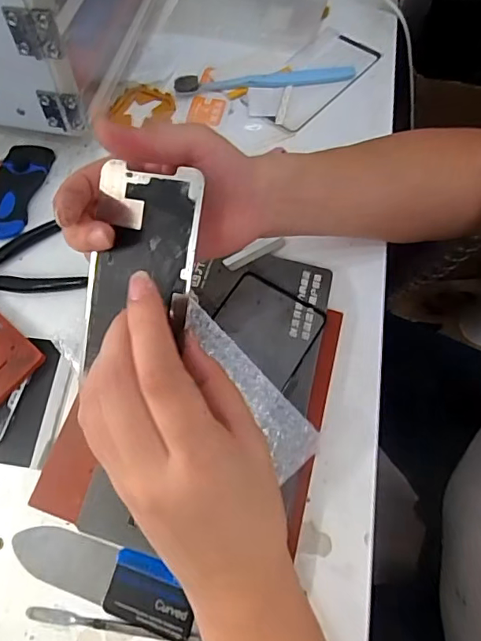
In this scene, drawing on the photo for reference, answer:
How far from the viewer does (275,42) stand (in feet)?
1.67

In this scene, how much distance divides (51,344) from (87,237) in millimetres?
148

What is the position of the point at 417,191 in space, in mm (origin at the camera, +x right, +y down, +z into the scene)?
(132, -99, 381)

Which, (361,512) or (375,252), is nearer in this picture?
(361,512)

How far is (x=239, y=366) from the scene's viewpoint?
0.36m

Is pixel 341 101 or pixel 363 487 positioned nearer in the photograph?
pixel 363 487

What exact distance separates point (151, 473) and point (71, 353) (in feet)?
0.59

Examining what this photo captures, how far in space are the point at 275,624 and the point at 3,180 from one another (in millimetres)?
393

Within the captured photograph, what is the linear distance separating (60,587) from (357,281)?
29.3 centimetres

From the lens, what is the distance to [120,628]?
31.4 cm

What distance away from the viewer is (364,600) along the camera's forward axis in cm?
32.5

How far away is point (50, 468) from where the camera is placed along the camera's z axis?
344mm

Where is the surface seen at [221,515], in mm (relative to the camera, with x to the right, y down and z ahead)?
(-9, 78, 220)

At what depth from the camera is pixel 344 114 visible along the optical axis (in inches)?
19.02

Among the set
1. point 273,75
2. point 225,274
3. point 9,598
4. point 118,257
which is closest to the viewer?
point 118,257

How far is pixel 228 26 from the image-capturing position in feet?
1.69

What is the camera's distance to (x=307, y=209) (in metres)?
0.34

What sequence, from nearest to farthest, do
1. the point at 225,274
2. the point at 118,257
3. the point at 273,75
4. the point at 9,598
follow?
the point at 118,257 → the point at 9,598 → the point at 225,274 → the point at 273,75

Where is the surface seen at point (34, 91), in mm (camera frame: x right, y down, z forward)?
(-175, -195, 386)

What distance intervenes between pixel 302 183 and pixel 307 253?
9.7 centimetres

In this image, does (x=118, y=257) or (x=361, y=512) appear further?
(x=361, y=512)

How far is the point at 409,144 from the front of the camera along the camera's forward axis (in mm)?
390

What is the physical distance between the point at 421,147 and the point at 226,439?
0.954ft
